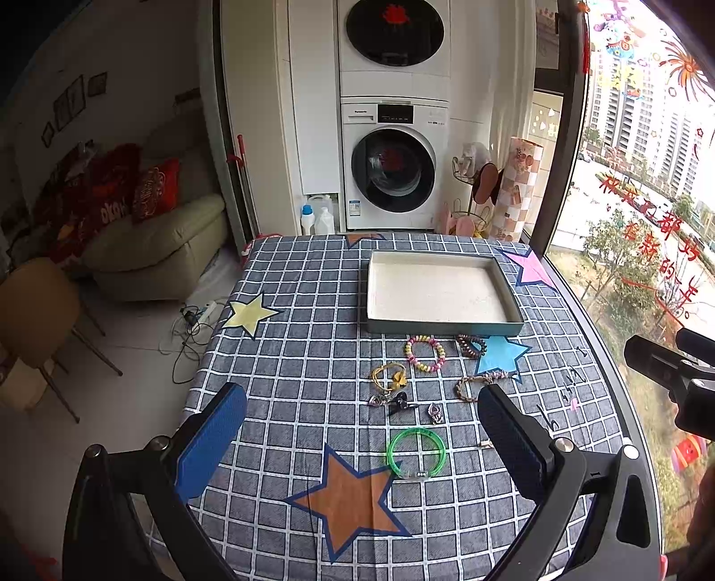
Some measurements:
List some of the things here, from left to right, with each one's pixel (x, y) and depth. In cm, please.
red cushion: [156, 193], 120.7 cm
beige sofa: [164, 256], 101.3 cm
white power strip: [205, 316], 125.1 cm
white plastic bottle: [307, 220], 155.2 cm
white plastic bottle: [324, 225], 155.1 cm
white washing machine: [394, 151], 130.2 cm
gold bracelet: [399, 380], 40.2 cm
black hair clip: [400, 403], 36.7 cm
shallow rectangular tray: [409, 292], 54.7 cm
dark brown beaded bracelet: [464, 342], 45.9 cm

